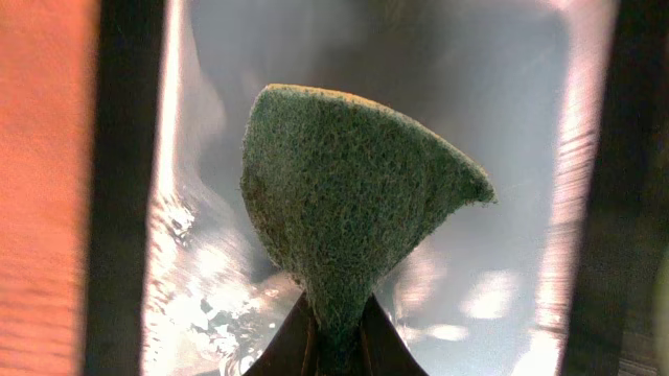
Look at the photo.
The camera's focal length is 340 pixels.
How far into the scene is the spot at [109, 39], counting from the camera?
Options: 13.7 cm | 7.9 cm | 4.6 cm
13.7 cm
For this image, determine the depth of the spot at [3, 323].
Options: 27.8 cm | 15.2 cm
15.2 cm
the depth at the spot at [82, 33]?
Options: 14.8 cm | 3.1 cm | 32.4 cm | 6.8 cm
14.8 cm
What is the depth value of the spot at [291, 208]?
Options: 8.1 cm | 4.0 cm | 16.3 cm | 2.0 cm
8.1 cm
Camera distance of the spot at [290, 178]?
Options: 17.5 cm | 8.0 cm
8.0 cm
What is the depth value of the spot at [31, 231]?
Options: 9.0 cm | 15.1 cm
15.1 cm
